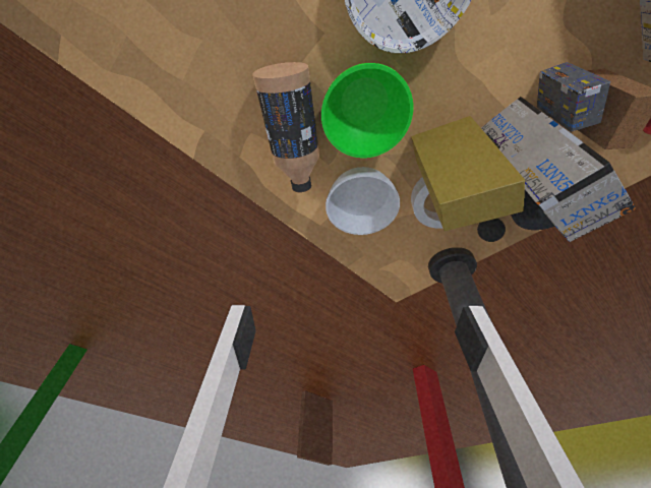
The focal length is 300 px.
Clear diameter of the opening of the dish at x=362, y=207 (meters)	0.109
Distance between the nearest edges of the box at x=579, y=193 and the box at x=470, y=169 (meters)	0.008
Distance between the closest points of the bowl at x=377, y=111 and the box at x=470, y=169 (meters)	0.029
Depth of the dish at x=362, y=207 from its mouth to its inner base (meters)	0.037
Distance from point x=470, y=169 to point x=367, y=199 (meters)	0.196
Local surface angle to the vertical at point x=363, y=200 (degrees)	90
